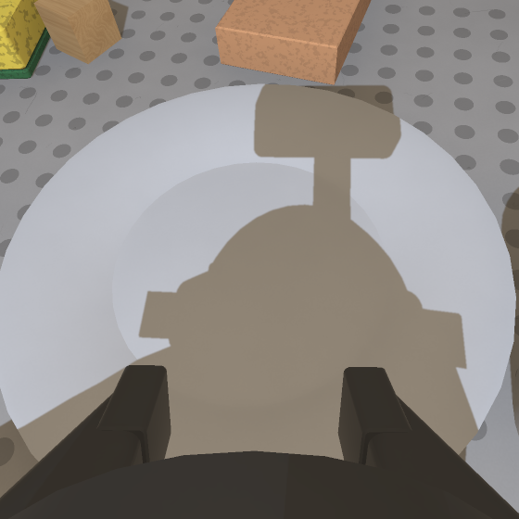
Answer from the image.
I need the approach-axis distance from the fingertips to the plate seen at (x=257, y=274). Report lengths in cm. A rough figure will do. About 9cm along the axis.
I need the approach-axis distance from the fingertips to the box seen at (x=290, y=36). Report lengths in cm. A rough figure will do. About 18cm along the axis.
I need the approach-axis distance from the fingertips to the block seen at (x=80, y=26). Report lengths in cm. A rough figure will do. About 21cm along the axis.
